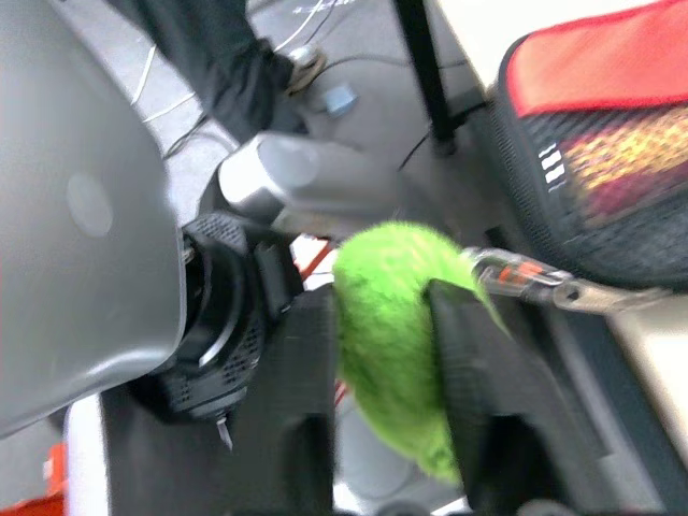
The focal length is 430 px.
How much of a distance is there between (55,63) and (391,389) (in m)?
0.117

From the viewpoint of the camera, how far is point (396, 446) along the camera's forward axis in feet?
0.307

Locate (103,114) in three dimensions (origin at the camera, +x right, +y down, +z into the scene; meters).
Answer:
(-0.066, -0.040, 0.118)

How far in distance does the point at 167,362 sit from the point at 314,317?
96 mm

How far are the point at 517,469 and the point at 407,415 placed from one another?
2.9 cm

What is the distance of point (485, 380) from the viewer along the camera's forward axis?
64 millimetres

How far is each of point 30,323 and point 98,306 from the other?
16 mm

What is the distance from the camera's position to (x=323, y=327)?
0.080 meters

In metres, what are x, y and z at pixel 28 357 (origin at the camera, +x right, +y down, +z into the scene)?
(-0.070, 0.023, 0.095)

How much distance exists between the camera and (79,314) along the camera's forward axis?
0.103 meters

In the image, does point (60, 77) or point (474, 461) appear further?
point (60, 77)

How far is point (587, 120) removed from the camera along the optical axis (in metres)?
0.185

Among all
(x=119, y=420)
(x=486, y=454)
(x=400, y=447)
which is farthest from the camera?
(x=119, y=420)

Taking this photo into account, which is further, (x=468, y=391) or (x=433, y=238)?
(x=433, y=238)

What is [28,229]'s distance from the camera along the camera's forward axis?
0.095m

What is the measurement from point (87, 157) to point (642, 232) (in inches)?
7.86

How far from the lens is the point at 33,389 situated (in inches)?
3.86

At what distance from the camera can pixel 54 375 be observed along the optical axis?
0.330 feet

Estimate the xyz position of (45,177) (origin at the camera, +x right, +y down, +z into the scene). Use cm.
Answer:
(-6.9, -1.9, 9.9)

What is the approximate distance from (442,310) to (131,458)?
128mm

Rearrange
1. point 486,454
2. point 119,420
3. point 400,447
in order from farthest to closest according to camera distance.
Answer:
1. point 119,420
2. point 400,447
3. point 486,454

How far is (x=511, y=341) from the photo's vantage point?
76 millimetres

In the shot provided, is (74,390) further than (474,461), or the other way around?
(74,390)
